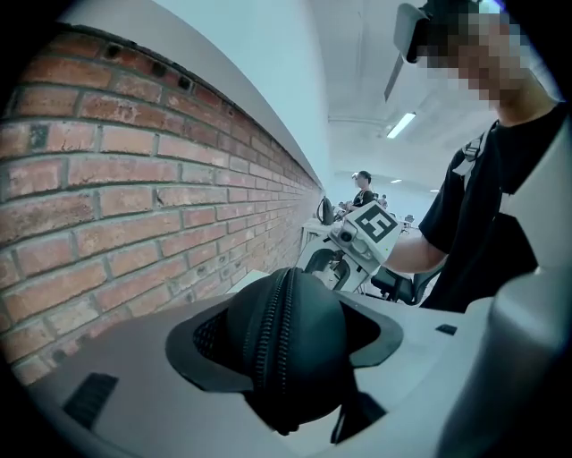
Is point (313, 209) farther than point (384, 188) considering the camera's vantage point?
No

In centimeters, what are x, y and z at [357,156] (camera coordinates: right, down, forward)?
(228.2, -217.9, 363.0)

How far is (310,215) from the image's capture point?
2.497 m

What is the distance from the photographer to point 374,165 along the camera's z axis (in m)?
3.585

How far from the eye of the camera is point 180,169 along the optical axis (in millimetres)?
268

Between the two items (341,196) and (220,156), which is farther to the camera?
(341,196)

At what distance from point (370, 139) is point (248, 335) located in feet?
14.264

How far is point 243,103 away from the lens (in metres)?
0.312

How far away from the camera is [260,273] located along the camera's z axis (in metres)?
0.674

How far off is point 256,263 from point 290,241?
65.7 centimetres

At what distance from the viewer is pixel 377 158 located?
333.0 centimetres

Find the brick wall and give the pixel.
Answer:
(135, 179)

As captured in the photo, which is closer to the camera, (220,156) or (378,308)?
(378,308)

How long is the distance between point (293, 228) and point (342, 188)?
4.278m

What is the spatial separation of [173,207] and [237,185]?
0.256m

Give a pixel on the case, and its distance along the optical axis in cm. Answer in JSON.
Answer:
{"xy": [286, 332], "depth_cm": 5.8}

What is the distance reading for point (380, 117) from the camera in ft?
6.451

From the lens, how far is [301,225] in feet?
5.999

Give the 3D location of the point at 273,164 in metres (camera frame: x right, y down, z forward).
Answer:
(-0.061, -0.365, 0.740)
